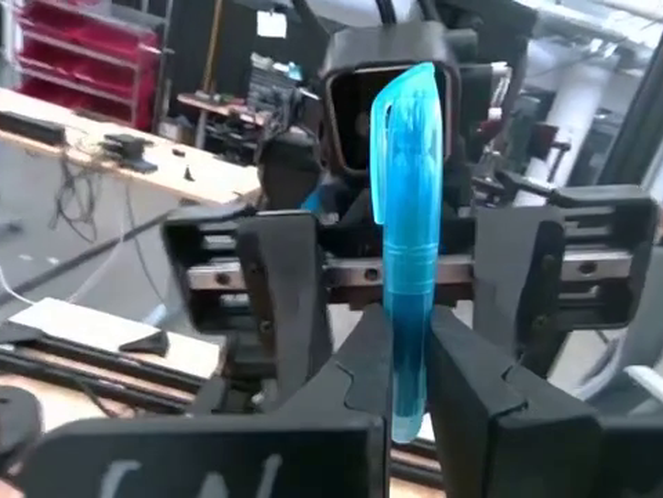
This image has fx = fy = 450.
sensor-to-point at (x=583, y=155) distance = 4.1 m
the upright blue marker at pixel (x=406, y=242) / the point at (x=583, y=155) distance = 4.8 m
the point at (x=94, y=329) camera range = 0.8 m
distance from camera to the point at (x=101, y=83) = 4.4 m
